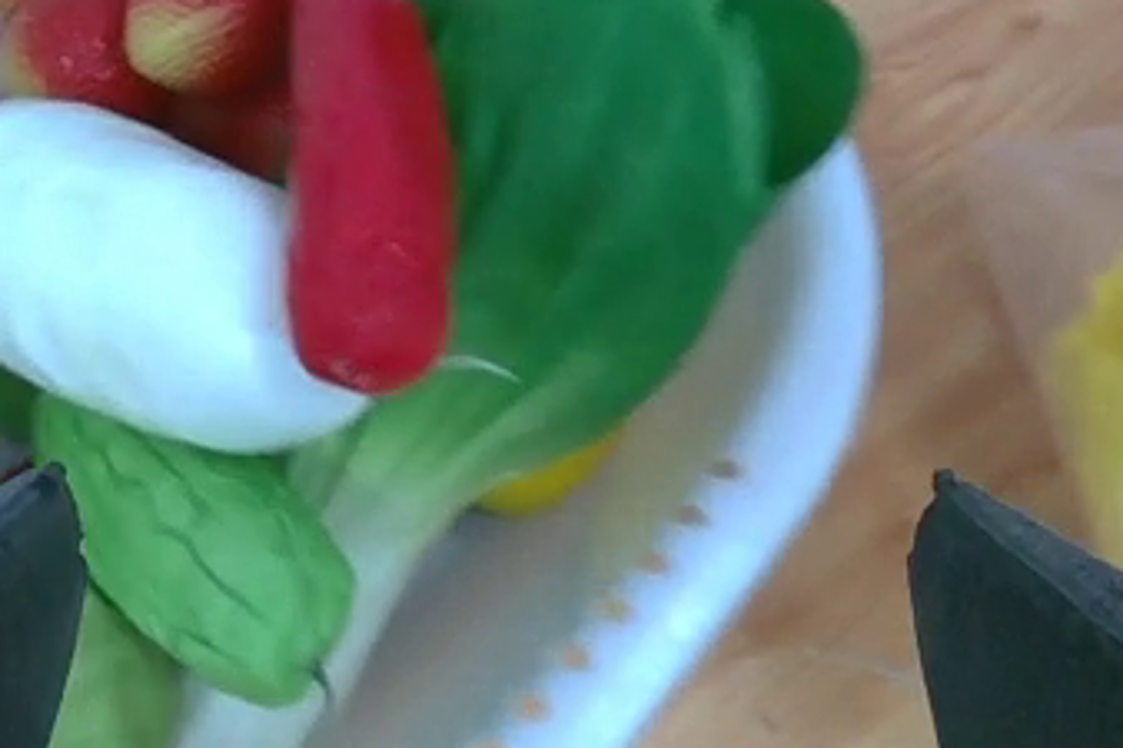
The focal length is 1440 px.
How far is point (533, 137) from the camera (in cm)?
27.8
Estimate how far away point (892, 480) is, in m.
0.437
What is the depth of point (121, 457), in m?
0.298
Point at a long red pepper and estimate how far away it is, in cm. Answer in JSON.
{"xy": [373, 154], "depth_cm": 25.8}
